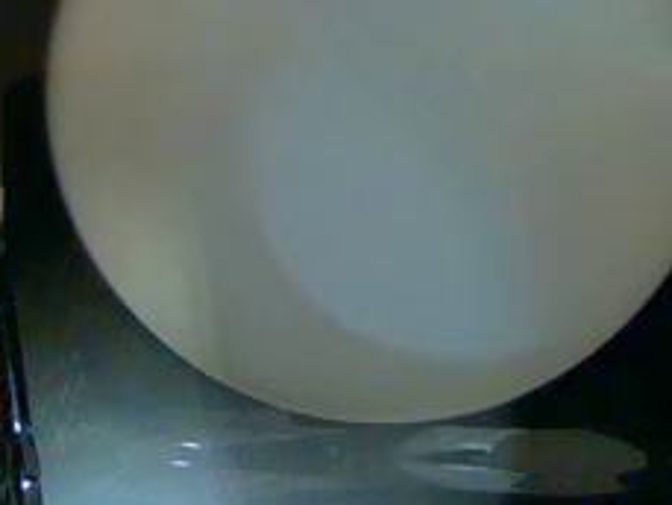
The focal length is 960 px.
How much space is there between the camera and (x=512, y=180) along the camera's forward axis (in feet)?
0.279

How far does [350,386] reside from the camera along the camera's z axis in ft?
0.308

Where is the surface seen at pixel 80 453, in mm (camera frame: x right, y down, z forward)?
(-25, 20, 99)

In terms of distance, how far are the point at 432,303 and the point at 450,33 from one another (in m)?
0.026

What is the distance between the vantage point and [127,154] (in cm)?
8.5

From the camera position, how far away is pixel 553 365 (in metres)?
0.092

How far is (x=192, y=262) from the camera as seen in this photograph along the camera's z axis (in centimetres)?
8.9

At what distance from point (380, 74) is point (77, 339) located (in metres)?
0.038

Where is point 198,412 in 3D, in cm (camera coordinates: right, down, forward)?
(-1.3, 1.5, 9.6)

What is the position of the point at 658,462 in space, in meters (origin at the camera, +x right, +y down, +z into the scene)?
(0.033, 0.021, 0.096)

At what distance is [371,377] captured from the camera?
0.093 metres

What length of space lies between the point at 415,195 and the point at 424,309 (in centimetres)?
1.1

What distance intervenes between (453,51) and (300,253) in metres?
0.023

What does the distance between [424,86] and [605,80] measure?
0.016 meters

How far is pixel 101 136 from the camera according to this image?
0.084m

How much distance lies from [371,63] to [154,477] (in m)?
0.048

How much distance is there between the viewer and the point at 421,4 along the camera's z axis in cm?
7.9

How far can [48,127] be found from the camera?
0.085 meters
